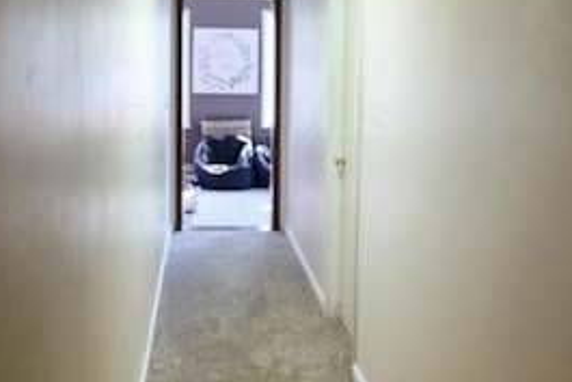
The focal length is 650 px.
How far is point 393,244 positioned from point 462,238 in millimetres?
725

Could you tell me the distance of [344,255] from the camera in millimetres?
3721

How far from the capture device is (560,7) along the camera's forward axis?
1.35 metres

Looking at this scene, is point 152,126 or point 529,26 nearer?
point 529,26

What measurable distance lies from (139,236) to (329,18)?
1730 mm

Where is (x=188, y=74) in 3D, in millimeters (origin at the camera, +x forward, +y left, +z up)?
(8476, 1305, 1571)

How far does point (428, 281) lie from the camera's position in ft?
7.31

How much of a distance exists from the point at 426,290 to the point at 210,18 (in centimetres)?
685

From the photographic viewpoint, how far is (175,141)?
5453mm

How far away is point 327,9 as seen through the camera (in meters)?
3.79

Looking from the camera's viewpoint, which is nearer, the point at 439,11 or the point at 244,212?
the point at 439,11

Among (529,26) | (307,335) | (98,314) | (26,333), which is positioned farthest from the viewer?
(307,335)

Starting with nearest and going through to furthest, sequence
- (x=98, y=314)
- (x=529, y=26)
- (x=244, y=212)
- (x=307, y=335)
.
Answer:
1. (x=529, y=26)
2. (x=98, y=314)
3. (x=307, y=335)
4. (x=244, y=212)

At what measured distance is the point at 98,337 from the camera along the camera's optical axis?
1751 mm

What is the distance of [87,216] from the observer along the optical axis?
5.11 feet

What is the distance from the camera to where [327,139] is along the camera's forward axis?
3.97 m

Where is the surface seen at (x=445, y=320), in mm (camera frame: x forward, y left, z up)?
(2078, -486, -388)

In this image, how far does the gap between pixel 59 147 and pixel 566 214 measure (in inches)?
40.7

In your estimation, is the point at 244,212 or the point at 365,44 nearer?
the point at 365,44

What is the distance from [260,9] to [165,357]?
605 cm

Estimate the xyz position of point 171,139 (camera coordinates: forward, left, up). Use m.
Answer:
(5.34, 0.96, 0.44)

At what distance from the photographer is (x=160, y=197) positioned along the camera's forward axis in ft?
14.3

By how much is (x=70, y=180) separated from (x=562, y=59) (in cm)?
106
